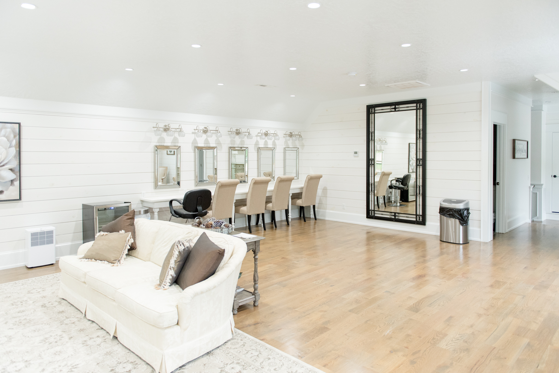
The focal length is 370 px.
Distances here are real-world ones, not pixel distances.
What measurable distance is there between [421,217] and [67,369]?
5847 mm

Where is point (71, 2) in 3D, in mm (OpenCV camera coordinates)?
(-1542, -1371, 2760)

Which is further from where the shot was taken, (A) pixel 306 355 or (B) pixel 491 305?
(B) pixel 491 305

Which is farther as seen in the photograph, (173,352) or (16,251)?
(16,251)

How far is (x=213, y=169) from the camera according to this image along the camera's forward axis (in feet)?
22.9

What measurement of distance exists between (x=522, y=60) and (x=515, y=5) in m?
2.03

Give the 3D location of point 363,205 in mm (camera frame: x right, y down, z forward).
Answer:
(1706, 377, 7551)

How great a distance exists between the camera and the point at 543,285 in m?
4.02

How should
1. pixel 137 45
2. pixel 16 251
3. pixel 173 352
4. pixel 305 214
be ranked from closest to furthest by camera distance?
pixel 173 352 < pixel 137 45 < pixel 16 251 < pixel 305 214

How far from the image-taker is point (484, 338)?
2.83m

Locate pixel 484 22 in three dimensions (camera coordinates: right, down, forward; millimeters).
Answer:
(1794, -1435, 3244)

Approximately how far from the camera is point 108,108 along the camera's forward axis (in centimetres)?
554

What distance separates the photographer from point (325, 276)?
170 inches

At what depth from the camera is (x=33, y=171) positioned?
16.0 feet

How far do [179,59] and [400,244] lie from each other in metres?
4.22

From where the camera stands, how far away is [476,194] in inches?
237

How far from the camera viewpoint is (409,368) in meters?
2.43

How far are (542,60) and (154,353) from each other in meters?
5.25

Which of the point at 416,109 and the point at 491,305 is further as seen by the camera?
the point at 416,109

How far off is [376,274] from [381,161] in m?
3.31

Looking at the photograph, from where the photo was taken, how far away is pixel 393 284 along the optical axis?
4.07m

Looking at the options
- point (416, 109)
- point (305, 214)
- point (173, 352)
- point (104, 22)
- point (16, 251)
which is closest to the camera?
point (173, 352)

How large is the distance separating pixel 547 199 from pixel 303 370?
817 cm
